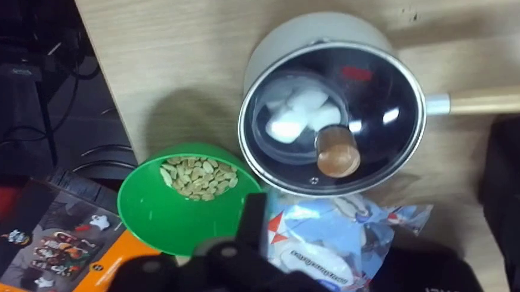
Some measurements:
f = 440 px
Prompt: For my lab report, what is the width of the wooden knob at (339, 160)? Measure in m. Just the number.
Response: 0.032

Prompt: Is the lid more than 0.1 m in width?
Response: Yep.

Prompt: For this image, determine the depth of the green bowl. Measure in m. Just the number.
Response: 0.495

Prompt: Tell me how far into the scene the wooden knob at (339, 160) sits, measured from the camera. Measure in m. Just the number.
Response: 0.345

